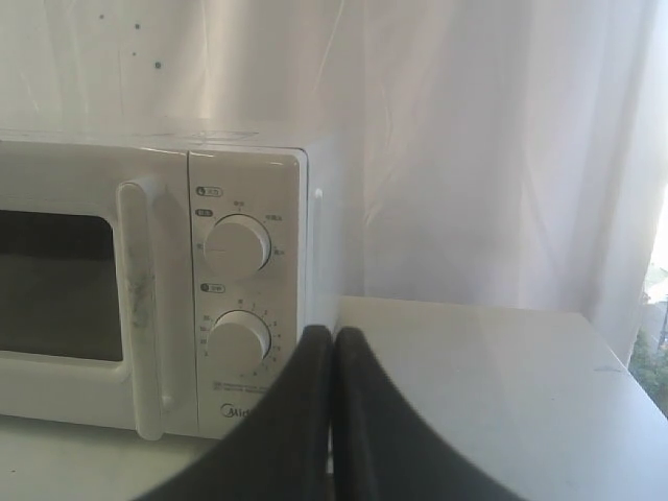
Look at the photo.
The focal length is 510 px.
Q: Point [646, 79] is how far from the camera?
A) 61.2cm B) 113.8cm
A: A
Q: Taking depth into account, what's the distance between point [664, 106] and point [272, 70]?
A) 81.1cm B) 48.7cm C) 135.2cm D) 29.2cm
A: B
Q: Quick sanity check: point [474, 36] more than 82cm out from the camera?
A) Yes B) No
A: B
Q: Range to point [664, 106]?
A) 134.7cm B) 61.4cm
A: B
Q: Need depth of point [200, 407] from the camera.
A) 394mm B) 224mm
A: A
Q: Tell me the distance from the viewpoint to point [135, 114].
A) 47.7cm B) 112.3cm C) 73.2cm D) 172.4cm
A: C
